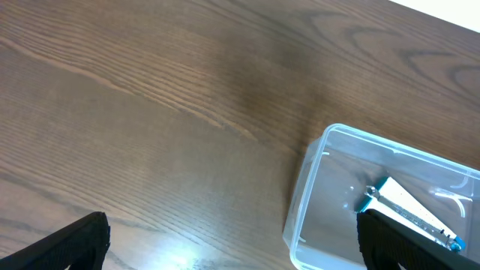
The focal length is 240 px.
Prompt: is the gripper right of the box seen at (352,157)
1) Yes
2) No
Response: 2) No

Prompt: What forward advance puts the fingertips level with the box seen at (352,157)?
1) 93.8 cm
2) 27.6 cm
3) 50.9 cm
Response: 2) 27.6 cm

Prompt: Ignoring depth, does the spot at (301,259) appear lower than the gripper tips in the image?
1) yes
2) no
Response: 1) yes

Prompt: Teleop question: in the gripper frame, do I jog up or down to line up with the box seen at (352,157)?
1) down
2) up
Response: 1) down

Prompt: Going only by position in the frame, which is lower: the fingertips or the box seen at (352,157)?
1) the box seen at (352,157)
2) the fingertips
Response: 2) the fingertips

